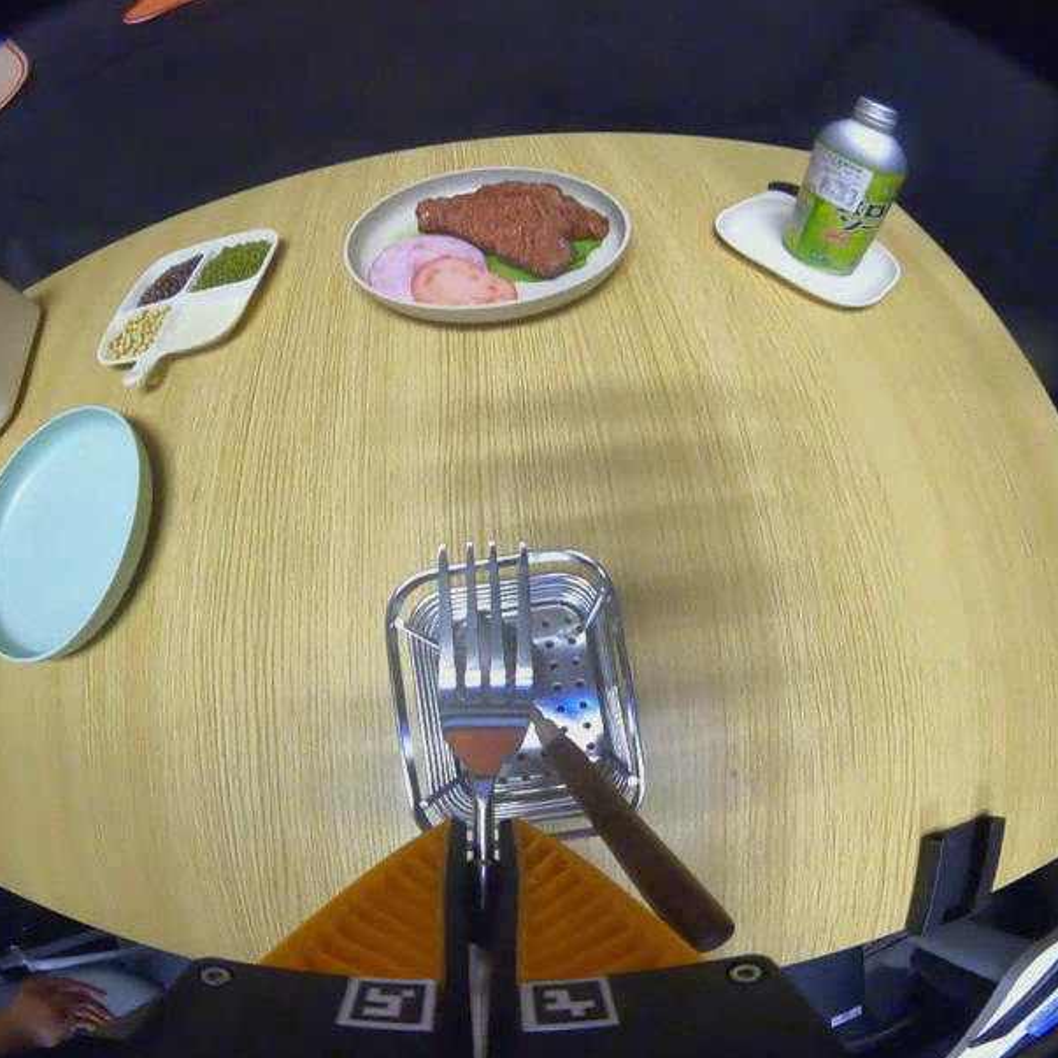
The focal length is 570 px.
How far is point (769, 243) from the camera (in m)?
0.31
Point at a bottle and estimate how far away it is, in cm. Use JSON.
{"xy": [827, 223], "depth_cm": 25.7}
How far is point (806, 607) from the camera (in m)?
0.26
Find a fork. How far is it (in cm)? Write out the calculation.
Position in the image: (483, 697)
Edge pixels: (441, 722), (529, 722)
Apparent span = 529 − 441 = 88 px
True span ≈ 2.4 cm
Depth = focal length × true span ÷ apparent span = 570 × 2.4 ÷ 88 = 15.5 cm
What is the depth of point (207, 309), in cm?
36.2
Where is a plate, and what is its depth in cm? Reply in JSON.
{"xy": [62, 521], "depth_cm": 33.8}
